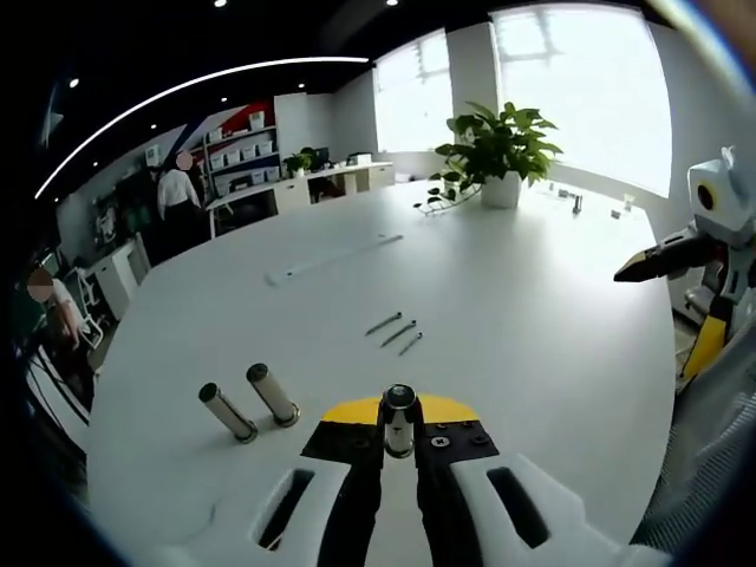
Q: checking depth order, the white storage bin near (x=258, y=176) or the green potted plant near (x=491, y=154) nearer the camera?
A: the green potted plant
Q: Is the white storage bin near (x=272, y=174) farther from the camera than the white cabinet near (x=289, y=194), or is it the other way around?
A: the white storage bin
